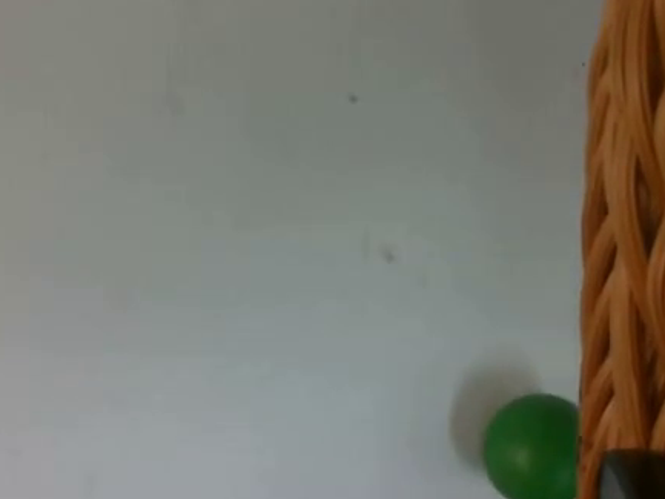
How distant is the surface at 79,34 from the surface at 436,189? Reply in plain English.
The distance is about 5.5 inches.
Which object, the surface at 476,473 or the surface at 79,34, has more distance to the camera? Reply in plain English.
The surface at 476,473, I'd say.
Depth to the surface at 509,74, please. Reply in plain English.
Depth: 14.3 inches.
